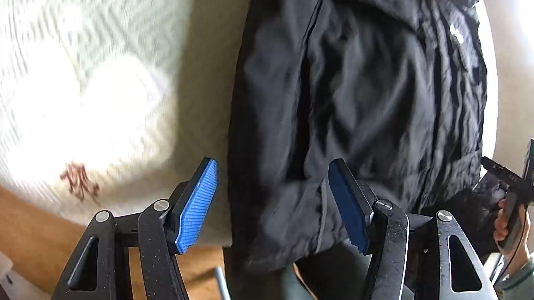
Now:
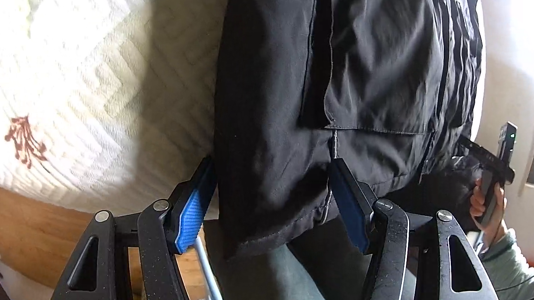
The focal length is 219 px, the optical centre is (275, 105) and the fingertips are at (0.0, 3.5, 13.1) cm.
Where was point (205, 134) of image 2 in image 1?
[222, 185]
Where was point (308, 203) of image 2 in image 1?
[301, 233]
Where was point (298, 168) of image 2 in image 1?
[290, 209]
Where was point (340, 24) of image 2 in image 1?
[321, 98]
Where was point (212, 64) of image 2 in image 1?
[224, 138]
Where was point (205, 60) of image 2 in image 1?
[219, 134]
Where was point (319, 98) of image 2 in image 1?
[302, 161]
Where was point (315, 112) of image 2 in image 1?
[300, 170]
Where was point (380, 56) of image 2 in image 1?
[362, 115]
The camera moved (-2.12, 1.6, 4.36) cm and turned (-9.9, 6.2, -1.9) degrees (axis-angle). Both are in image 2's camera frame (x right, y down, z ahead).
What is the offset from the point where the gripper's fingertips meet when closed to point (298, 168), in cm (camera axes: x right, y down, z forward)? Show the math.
Same point in image 1: (290, 209)
Lens distortion: small
Without the rotation = (290, 209) rotated by (9.9, -6.2, 1.9) degrees = (263, 166)
Shift in x = 263 - 298 = -35 px
Pixels from centre = 263 - 275 = -12 px
Depth = (focal length × move right - pixels from centre × move ahead) / shift = (219 × (-2.12) - (-12) × 4.36) / (-35) = (-464.28 - (-52.32)) / (-35) = -411.96 / (-35) = 11.8 cm
Right of the camera = (x - centre x) × depth / focal length = (298 - 275) × 11.8 / 219 = 1.2 cm
Down from the camera = (y - centre y) × depth / focal length = (168 - 105) × 11.8 / 219 = 3.4 cm
From the fingertips = (right, down, depth) - fingertips = (1.2, 3.4, 11.8) - (0.0, 3.5, 13.1) = (1.2, -0.1, -1.3) cm
Between the fingers? yes
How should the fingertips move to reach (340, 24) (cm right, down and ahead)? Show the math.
Same point in image 1: (321, 98)
Lens distortion: too large to triangulate
Depth by eye ≈ 12.1 cm
Right of the camera ≈ 3.9 cm
Down from the camera ≈ -4.9 cm
From the fingertips = (right, down, depth) - fingertips = (3.9, -4.9, 12.1) - (0.0, 3.5, 13.1) = (3.9, -8.4, -1.0) cm
Between the fingers? no
